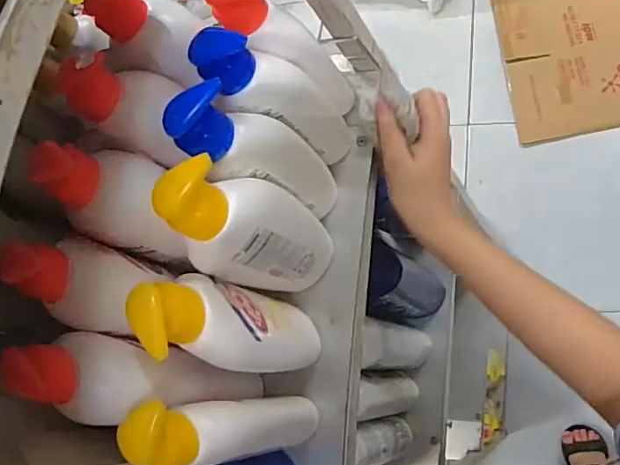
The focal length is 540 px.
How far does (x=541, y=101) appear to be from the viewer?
1277 millimetres

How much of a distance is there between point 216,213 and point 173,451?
0.424ft

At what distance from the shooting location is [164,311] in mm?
261

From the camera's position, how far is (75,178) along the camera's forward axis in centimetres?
28.7

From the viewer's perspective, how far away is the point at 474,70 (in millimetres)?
1406

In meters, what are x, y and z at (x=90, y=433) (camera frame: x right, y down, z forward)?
(-0.136, 0.122, 0.290)

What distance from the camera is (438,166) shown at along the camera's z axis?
378mm

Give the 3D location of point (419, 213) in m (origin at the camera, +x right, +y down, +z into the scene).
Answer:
(0.077, -0.013, 0.378)

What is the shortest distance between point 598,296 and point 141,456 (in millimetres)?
1168

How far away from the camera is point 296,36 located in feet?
1.116

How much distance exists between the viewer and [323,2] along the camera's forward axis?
0.339m

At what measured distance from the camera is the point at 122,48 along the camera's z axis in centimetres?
32.6

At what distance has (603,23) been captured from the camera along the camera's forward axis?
1231 millimetres

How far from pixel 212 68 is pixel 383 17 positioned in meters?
1.429

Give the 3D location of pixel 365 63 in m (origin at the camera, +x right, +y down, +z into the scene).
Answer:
(0.042, -0.136, 0.419)

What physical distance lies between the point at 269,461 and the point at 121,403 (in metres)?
0.122

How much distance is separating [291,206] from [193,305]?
0.098 meters
